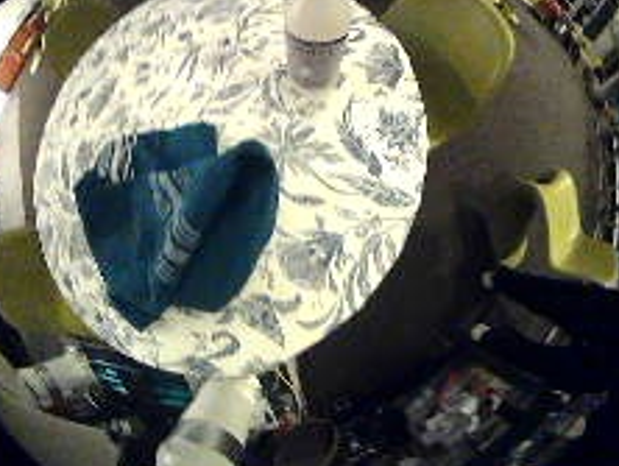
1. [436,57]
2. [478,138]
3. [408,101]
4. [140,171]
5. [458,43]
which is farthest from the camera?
[478,138]

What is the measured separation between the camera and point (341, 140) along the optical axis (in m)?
0.281

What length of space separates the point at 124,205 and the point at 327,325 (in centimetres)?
34.0

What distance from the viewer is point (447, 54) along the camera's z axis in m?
0.393

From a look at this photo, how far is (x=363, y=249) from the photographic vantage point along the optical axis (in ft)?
0.936

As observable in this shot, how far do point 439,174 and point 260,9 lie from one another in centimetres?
124.8

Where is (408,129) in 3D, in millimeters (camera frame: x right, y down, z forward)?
(159, -154, 285)

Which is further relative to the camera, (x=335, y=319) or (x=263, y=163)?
(x=335, y=319)

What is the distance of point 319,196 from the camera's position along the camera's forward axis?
28.2 cm

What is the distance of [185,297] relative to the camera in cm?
22.2

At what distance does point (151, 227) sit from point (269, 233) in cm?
15.9

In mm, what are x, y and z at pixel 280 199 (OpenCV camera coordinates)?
(-39, -44, 279)

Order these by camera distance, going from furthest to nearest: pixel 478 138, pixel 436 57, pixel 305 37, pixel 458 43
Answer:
pixel 478 138 > pixel 436 57 > pixel 458 43 > pixel 305 37

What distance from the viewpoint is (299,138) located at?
0.915 feet

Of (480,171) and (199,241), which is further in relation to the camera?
(480,171)

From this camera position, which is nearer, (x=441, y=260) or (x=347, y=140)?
(x=347, y=140)

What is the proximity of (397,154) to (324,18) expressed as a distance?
0.210 m

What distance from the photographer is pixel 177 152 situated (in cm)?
25.9

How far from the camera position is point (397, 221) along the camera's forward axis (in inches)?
11.30

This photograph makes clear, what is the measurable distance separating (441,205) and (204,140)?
4.245ft

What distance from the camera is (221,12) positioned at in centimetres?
26.6

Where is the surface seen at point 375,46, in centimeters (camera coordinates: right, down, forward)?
(13.0, -33.4, 28.0)

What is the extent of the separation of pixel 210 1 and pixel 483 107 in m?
0.788
